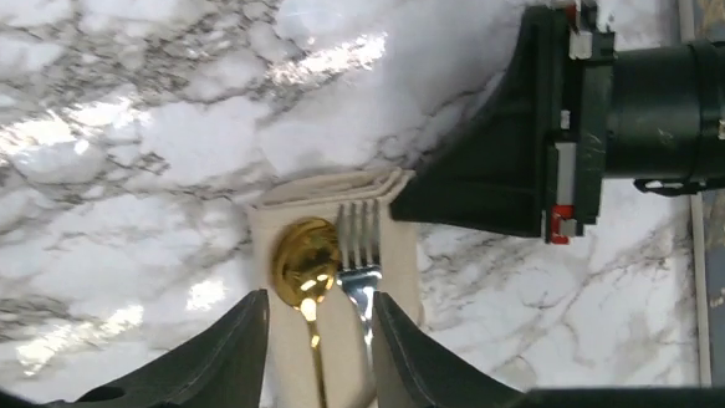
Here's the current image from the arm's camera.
> Please find the distance between the gold spoon and the gripper's fingertips. Give it in mm.
The distance from the fingertips to the gold spoon is 108 millimetres.
> Is the fork left or right of the robot hand?
The fork lies to the gripper's right.
> How far forward, along the gripper's axis, is the fork from the tips of the jaws, in mm?
For the fingertips to be even with the fork, the arm must advance 99 millimetres.
